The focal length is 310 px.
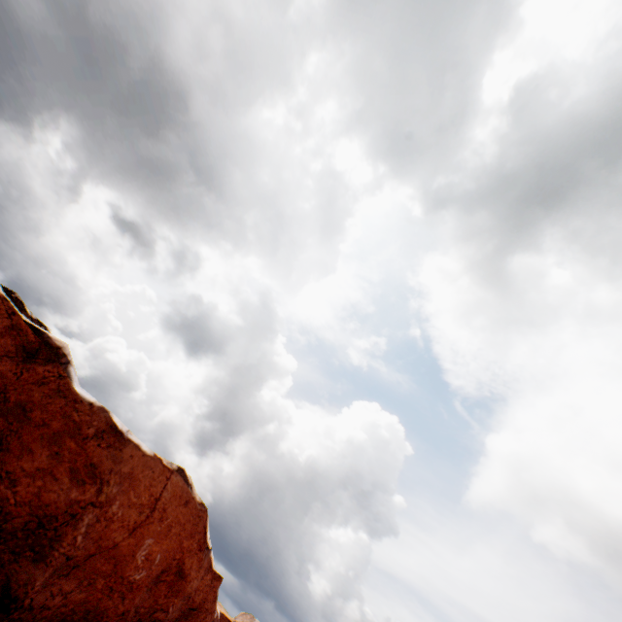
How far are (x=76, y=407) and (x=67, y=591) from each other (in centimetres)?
836

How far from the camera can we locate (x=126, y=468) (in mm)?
14008

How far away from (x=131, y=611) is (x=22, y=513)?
918cm

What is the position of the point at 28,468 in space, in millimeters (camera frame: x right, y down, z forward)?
(-11142, 6233, 12273)

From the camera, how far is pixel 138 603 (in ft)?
54.8

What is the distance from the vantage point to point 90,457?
43.3ft

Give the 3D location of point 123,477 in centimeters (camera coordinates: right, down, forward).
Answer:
(-843, 751, 1401)

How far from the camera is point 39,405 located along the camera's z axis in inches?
500

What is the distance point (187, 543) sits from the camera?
18.3m

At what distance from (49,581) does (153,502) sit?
169 inches

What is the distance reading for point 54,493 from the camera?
1254cm

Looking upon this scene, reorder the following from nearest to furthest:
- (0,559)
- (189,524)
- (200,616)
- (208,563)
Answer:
(0,559) → (189,524) → (208,563) → (200,616)

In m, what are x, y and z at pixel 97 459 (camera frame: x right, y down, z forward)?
(-9.13, 6.34, 13.30)

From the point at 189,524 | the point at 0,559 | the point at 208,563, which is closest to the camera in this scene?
the point at 0,559

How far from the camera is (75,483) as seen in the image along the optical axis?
1286 cm

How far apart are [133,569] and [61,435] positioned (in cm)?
826

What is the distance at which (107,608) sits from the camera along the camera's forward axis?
49.9 ft

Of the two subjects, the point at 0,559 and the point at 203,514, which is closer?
the point at 0,559

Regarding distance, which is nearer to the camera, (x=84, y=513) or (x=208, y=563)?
(x=84, y=513)

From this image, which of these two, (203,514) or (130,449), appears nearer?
(130,449)

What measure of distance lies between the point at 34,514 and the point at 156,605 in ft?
36.5

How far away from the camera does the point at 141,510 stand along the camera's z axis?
15.1m

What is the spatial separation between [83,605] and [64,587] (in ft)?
6.20
